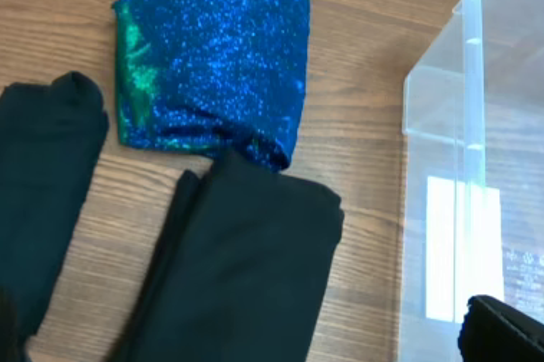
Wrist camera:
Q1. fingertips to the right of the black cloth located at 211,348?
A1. Yes.

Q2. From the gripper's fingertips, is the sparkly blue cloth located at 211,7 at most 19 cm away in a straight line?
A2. No.

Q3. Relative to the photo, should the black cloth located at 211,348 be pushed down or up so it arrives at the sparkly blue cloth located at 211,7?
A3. up

